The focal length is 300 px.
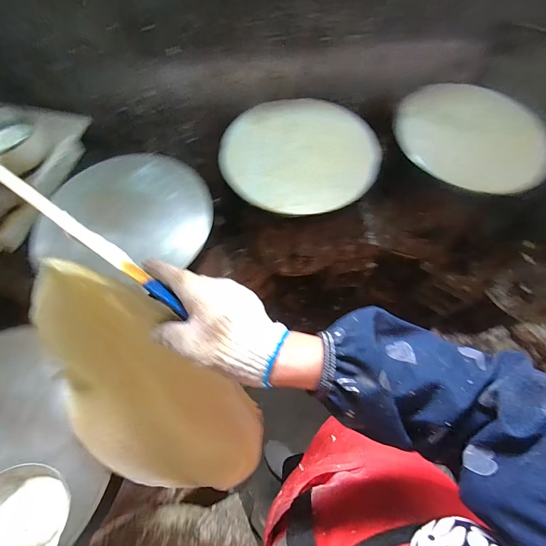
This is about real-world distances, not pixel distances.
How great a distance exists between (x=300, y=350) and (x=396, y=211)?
89.7 centimetres

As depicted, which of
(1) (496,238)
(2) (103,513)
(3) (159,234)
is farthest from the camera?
(1) (496,238)

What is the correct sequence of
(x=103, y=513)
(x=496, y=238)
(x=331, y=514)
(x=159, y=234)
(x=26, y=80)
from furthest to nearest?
(x=496, y=238) → (x=26, y=80) → (x=159, y=234) → (x=103, y=513) → (x=331, y=514)

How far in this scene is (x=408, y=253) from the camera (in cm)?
107.9

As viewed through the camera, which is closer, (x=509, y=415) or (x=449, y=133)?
(x=509, y=415)

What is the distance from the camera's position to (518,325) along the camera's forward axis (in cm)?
107.5

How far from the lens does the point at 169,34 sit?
792 millimetres

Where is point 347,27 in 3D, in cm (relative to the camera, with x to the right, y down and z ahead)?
(21.3, -69.8, 84.6)

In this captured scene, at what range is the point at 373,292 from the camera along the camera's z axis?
160.6 cm

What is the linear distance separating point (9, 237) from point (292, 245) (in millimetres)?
735

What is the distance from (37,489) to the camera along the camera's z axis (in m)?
0.350

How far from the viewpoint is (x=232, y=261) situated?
111.4 cm

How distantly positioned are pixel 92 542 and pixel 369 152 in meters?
1.165

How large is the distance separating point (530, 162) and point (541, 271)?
322 millimetres

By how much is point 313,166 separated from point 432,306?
37.82 inches

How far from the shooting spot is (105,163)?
0.789m

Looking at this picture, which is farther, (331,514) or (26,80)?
(26,80)

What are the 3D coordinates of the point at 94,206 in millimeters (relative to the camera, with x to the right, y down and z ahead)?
(-425, -157, 709)

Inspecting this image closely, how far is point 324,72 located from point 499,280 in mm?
890

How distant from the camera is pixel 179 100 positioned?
96.3 centimetres

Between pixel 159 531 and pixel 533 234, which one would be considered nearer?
pixel 159 531

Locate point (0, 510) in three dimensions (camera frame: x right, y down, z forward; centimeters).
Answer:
(-31.1, 27.2, 34.0)

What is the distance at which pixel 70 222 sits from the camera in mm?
284
